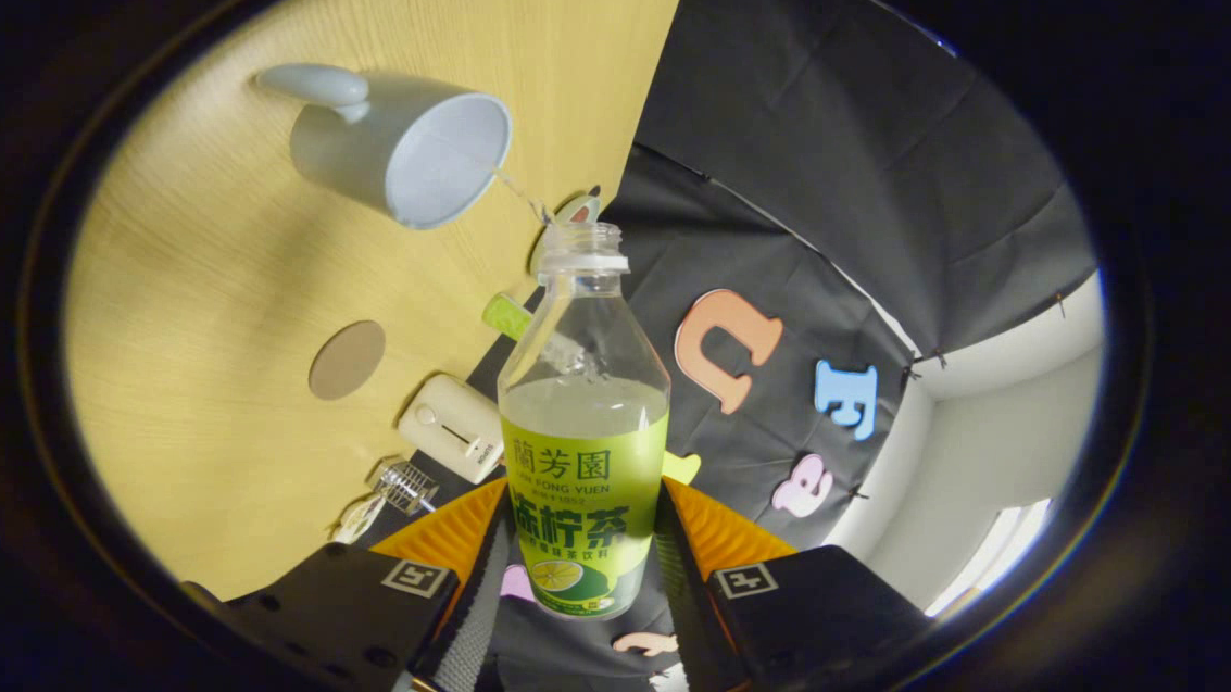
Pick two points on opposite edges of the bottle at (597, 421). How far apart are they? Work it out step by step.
Physical size ≈ 5.7 cm
Endpoints: (502, 421), (667, 421)
Apparent size = 667 - 502 = 165 px
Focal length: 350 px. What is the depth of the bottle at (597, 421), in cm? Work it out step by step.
Depth = focal length * physical size / apparent size = 350 * 5.7 / 165 = 12.1 cm
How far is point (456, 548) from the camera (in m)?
0.09
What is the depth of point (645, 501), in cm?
11.9
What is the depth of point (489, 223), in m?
0.48
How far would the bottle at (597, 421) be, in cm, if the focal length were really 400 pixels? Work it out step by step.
Depth = focal length * physical size / apparent size = 400 * 5.7 / 165 = 13.8 cm
